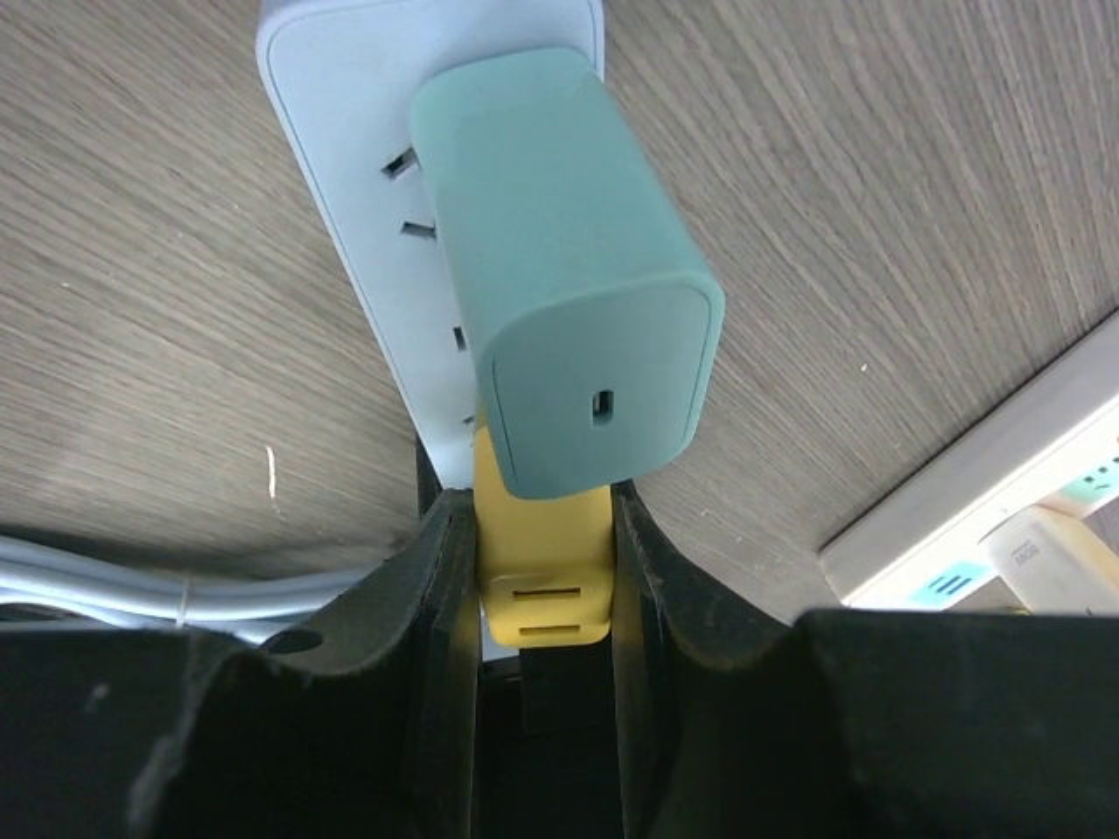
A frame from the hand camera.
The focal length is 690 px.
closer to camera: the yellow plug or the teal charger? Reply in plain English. The teal charger is the nearer one.
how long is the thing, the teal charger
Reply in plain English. 65 mm or so.
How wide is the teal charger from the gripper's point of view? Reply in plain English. About 29 mm.
